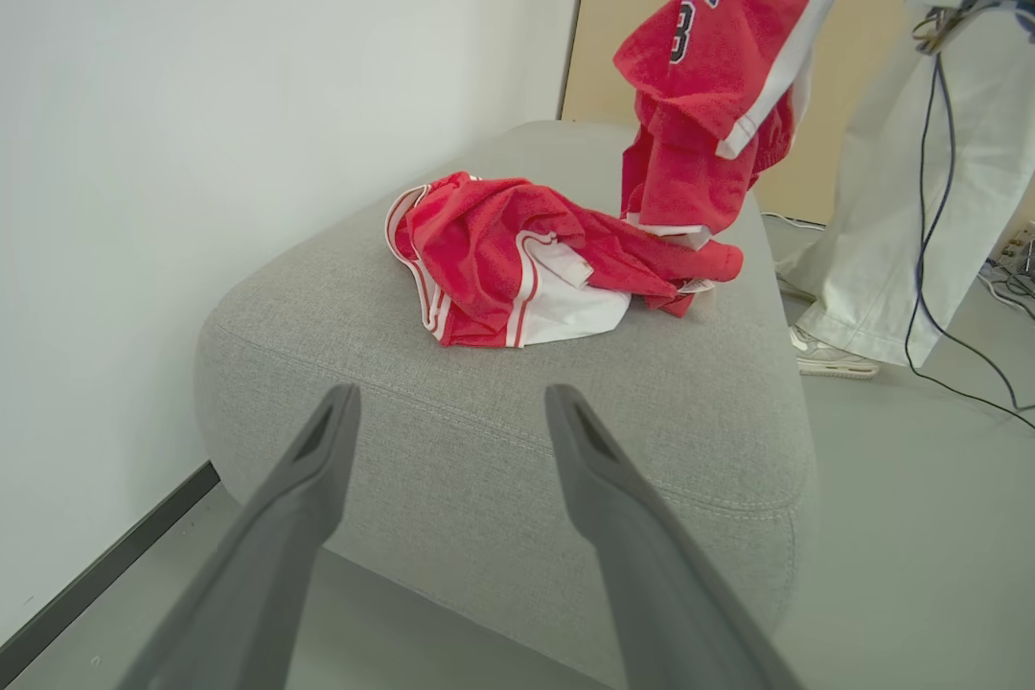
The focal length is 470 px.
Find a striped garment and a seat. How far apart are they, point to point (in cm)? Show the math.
Striped garment: at (511, 267), depth ≈ 35.2 cm
Seat: at (471, 461), depth ≈ 35.5 cm
Difference in the image plane ≈ 14.9 cm
Depth difference = 35.5 − 35.2 = 0.3 cm
Distance = √(difference in the image plane² + depth difference²) = √(14.9² + 0.3²) = 14.9 cm
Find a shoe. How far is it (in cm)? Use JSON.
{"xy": [826, 354], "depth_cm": 97.5}
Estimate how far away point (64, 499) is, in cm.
51.2
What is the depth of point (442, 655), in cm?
54.1
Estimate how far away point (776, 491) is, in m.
0.317
